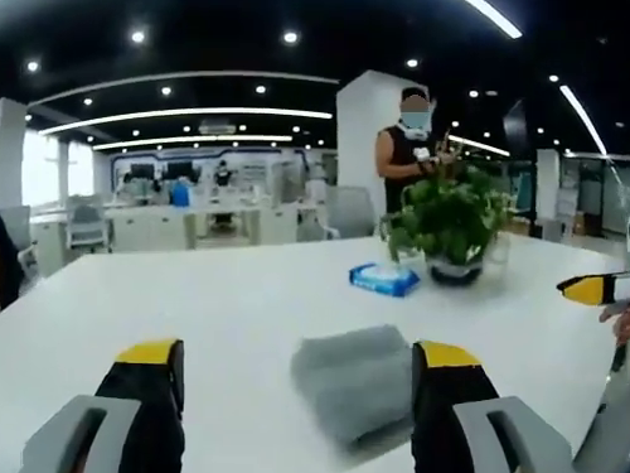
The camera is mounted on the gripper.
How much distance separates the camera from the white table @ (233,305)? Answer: 56.0 centimetres
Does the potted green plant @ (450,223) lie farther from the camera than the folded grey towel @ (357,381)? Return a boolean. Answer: True
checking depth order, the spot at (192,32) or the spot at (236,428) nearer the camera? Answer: The spot at (236,428)
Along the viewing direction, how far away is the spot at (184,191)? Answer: 292.8 centimetres
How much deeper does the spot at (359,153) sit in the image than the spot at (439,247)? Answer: 304.7 centimetres
